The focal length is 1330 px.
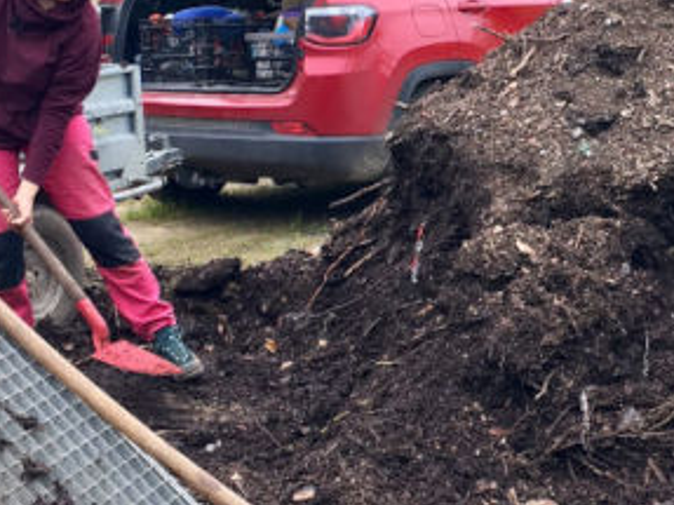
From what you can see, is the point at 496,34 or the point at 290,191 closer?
the point at 496,34

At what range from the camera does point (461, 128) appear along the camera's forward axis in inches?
221

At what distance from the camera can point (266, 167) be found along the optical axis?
771cm

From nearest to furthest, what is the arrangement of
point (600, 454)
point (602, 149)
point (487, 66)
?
point (600, 454), point (602, 149), point (487, 66)

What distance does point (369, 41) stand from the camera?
24.4 ft

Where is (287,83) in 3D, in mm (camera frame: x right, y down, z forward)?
(-267, -955, 7584)

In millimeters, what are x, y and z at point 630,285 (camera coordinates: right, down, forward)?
(1046, 119, 4649)

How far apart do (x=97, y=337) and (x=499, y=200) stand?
5.70 ft

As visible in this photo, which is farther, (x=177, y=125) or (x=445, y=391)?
(x=177, y=125)

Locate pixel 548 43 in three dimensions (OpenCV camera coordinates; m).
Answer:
(0.95, -0.94, 5.89)

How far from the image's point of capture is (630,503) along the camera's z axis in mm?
4100

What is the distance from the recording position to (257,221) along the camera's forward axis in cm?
874

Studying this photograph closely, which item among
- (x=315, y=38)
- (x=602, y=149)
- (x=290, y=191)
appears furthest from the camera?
(x=290, y=191)

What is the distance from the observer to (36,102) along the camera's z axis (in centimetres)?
539

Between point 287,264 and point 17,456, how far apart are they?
11.2 ft

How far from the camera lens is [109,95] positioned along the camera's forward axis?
276 inches

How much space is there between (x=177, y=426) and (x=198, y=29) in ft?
11.6

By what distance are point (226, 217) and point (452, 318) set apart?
165 inches

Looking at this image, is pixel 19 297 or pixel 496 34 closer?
pixel 19 297

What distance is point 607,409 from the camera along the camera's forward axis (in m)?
4.41

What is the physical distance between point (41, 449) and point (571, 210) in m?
2.39

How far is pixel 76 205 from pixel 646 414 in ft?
8.18

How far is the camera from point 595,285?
4626 millimetres
